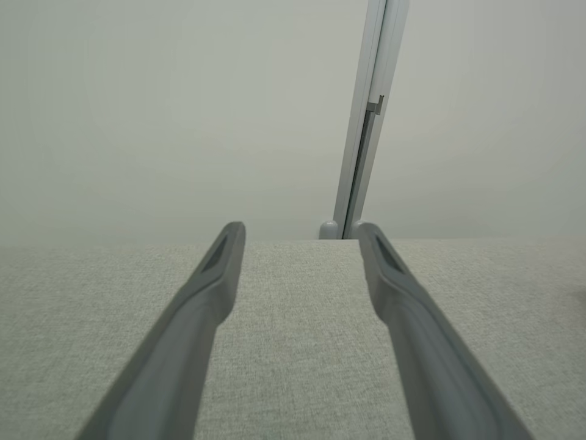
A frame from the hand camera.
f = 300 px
### Work out how far the spot at column 91, row 228 is from the camera's viewpoint.
58.9cm

### Range to the metal post at pixel column 362, row 123?
56.9cm

### Which sits further from the lens, the spot at column 567, row 157 or the spot at column 532, row 241?
The spot at column 567, row 157

